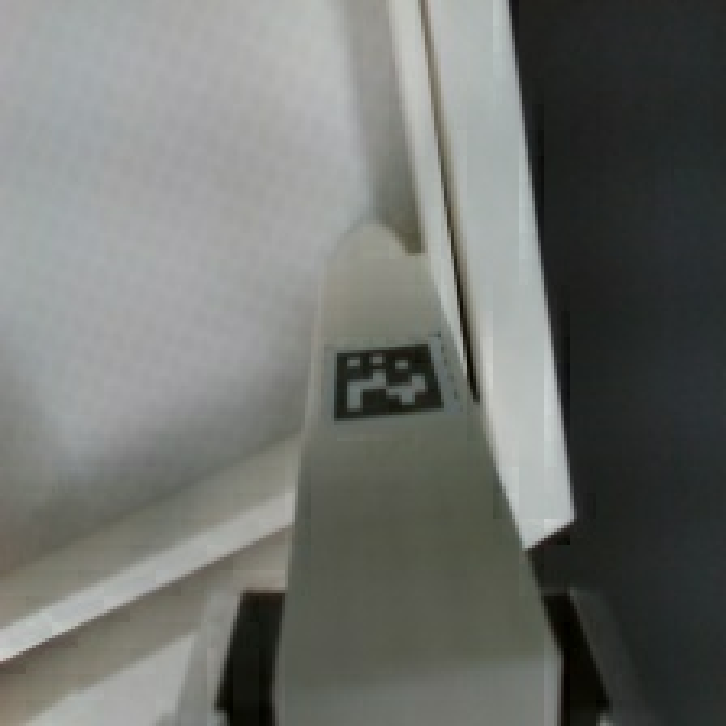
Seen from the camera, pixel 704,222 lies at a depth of 17.8 centimetres.
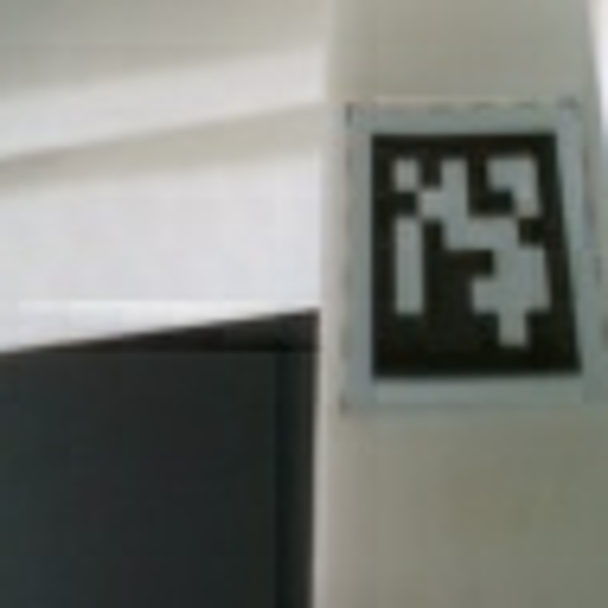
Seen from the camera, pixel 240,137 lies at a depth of 18.0 centimetres.
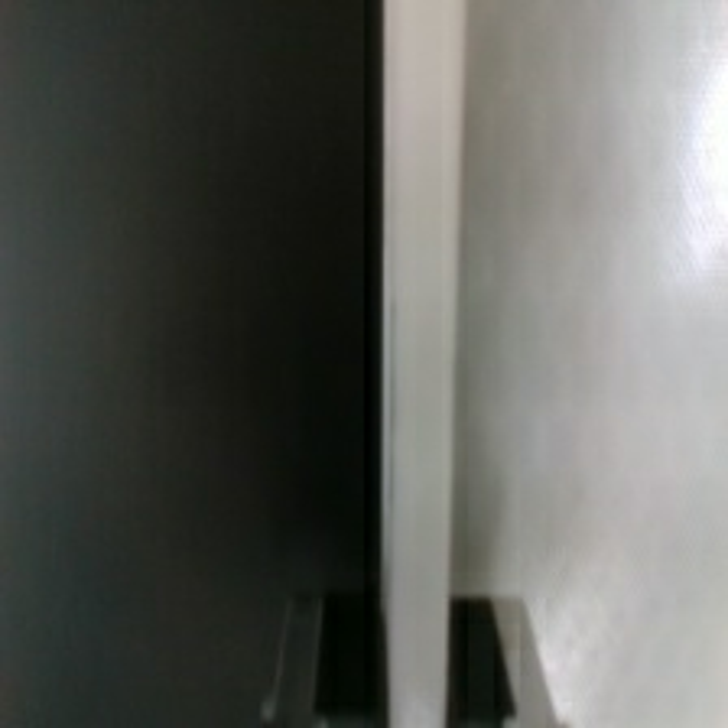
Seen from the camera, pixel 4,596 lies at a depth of 12.5 centimetres.
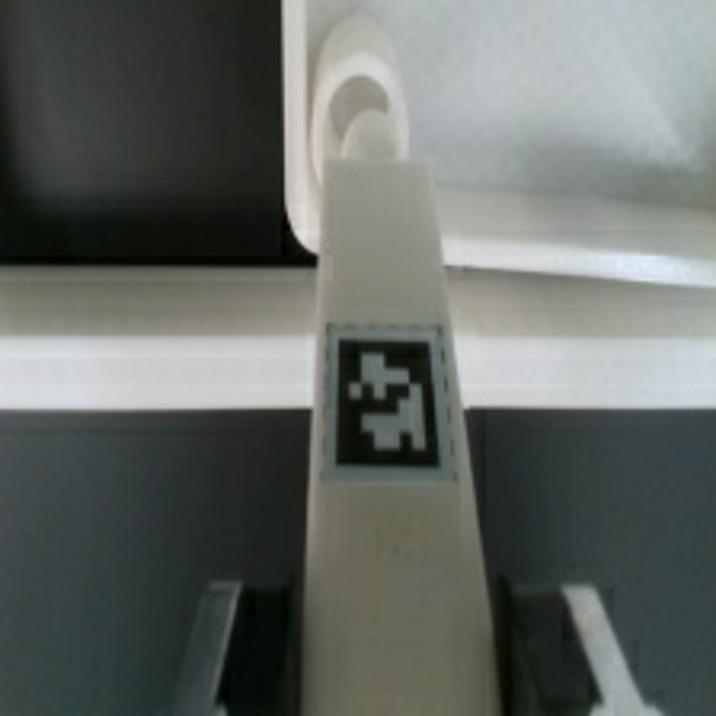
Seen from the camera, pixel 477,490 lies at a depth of 26.5 centimetres.
